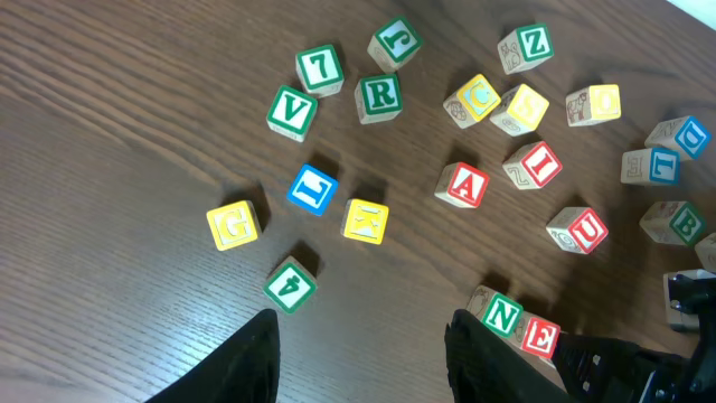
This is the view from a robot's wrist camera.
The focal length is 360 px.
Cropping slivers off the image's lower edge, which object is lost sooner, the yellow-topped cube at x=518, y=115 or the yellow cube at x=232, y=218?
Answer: the yellow cube
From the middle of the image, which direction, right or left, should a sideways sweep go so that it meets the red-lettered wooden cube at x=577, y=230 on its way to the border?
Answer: right
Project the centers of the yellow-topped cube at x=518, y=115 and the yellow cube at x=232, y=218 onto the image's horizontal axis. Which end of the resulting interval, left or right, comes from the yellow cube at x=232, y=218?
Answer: left
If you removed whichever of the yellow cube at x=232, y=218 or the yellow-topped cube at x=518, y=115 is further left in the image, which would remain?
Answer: the yellow-topped cube
